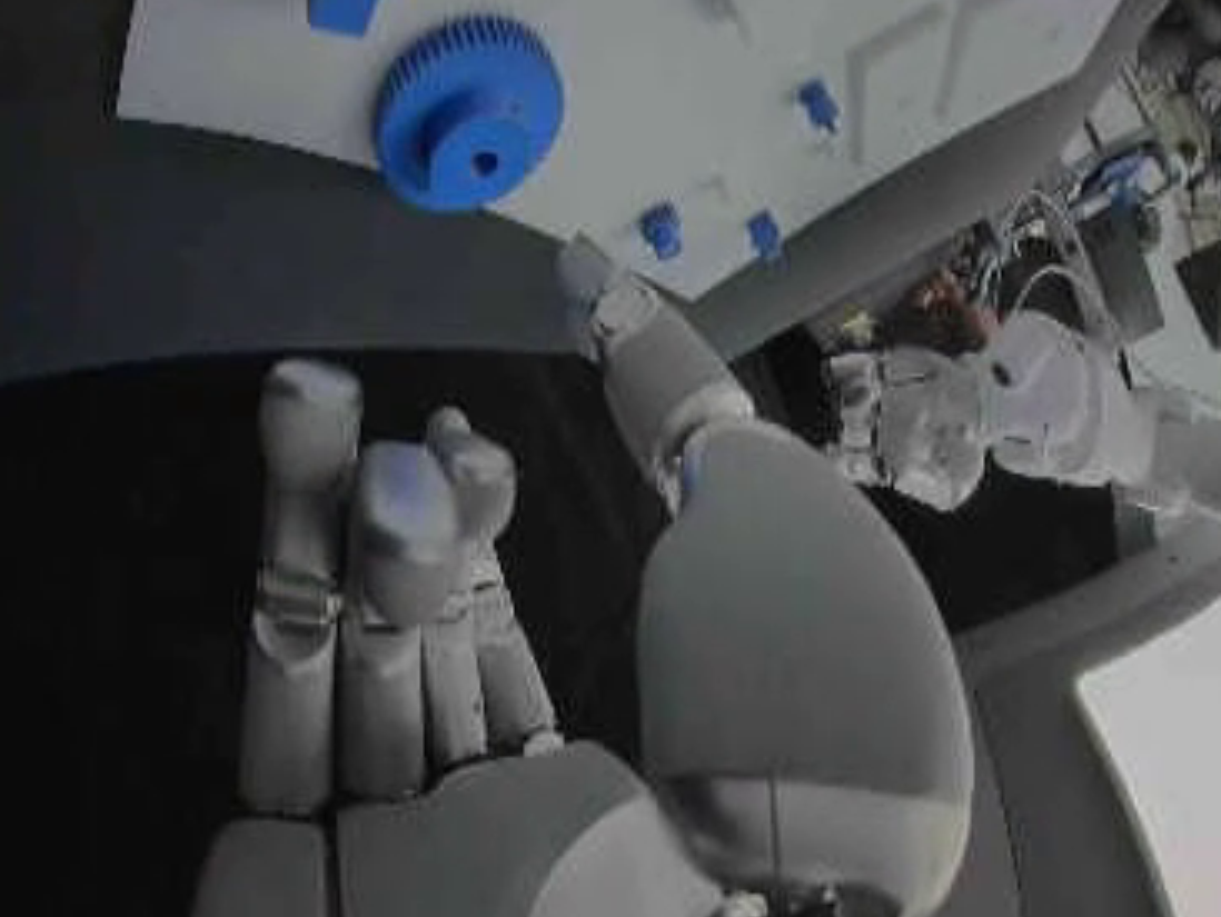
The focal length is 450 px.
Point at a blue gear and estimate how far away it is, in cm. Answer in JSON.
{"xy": [475, 105], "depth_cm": 10.6}
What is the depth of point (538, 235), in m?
0.23
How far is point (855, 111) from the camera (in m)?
0.18
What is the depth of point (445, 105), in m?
0.11
